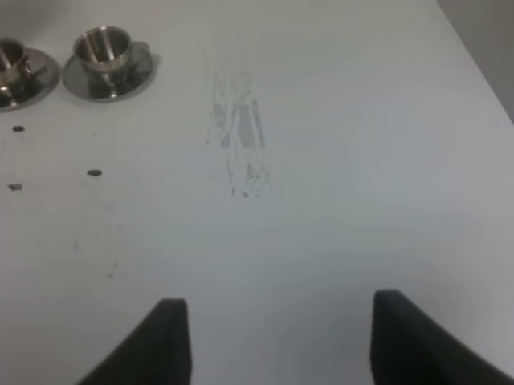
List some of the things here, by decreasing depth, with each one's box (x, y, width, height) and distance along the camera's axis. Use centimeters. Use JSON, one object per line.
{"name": "metal saucer", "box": [0, 48, 59, 63], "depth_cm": 51.6}
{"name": "metal saucer", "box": [63, 42, 92, 61], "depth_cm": 50.7}
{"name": "stainless steel cup", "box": [74, 26, 59, 60], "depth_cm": 50.7}
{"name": "stainless steel cup", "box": [0, 38, 31, 57], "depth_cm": 48.5}

